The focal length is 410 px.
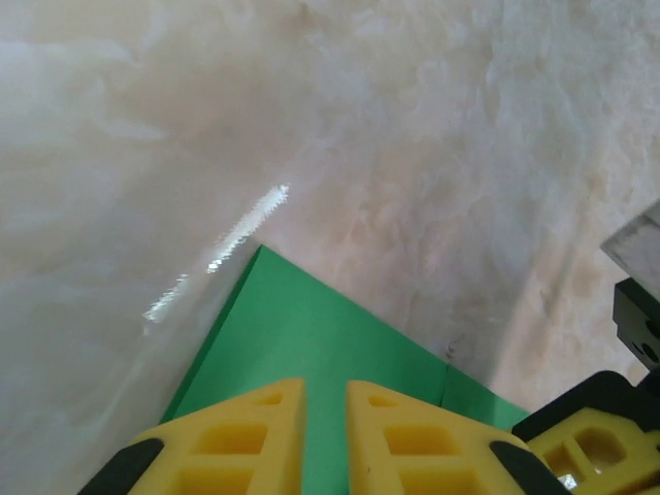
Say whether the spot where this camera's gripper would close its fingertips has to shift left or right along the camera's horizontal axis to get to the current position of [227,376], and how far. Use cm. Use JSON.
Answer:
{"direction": "left", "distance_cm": 3.1}

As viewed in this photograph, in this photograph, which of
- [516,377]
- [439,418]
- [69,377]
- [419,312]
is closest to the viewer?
[439,418]

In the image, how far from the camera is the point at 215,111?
13.9cm

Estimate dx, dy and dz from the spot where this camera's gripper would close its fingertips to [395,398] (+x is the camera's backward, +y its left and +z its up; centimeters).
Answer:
(1.3, -1.4, 0.5)

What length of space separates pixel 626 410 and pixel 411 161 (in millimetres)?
119

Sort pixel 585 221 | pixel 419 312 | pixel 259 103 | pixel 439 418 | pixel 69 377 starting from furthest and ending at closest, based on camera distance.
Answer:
pixel 585 221, pixel 419 312, pixel 259 103, pixel 69 377, pixel 439 418

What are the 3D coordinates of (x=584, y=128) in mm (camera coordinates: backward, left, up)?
(-266, -173, 81)

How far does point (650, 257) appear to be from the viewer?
7.1cm

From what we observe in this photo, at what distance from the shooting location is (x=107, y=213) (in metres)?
0.117

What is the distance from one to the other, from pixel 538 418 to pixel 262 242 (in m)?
0.102

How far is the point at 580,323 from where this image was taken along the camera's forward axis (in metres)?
0.230

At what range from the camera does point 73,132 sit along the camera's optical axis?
116 millimetres

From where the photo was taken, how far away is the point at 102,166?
0.119m

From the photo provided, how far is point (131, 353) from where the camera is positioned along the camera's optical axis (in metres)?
0.115

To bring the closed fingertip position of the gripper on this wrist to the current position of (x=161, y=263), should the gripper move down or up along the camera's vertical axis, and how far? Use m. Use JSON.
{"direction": "up", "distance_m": 0.030}

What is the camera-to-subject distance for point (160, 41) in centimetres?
13.3

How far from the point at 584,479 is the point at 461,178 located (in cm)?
13.3

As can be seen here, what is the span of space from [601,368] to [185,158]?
0.827ft

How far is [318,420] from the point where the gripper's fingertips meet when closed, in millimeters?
53

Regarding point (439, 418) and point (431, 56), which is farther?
point (431, 56)

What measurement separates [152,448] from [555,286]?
224mm

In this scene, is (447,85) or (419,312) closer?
(419,312)

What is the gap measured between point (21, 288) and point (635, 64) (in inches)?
16.86

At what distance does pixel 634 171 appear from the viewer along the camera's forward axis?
0.968ft

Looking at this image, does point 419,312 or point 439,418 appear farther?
point 419,312

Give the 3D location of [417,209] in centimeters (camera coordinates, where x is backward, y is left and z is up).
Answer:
(-18.0, -4.1, 1.8)

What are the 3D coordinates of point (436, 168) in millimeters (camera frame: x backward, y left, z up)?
(-190, -53, 39)
